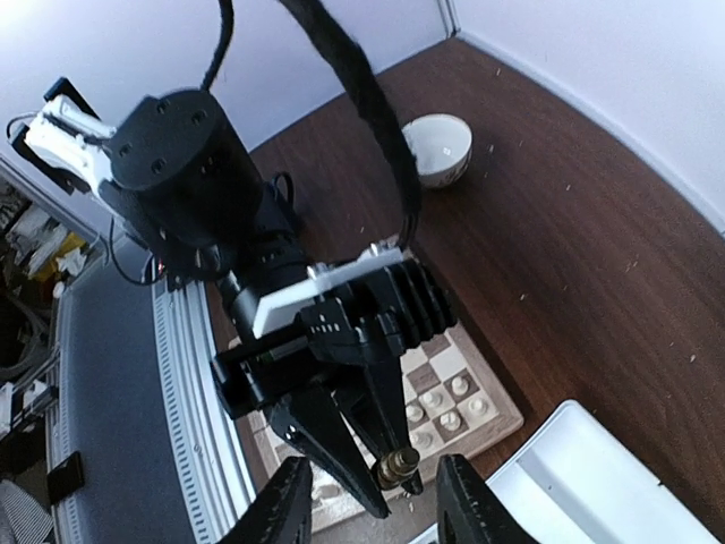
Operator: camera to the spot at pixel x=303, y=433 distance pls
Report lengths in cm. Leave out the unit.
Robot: 15.6
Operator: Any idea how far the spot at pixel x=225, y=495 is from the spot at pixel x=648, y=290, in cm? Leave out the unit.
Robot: 59.9
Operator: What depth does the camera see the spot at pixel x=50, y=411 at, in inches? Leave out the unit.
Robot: 25.4
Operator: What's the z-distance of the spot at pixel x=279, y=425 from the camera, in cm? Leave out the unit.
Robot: 16.9
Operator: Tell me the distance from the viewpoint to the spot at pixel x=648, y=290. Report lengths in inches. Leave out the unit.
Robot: 14.8
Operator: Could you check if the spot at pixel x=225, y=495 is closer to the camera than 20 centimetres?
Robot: Nope
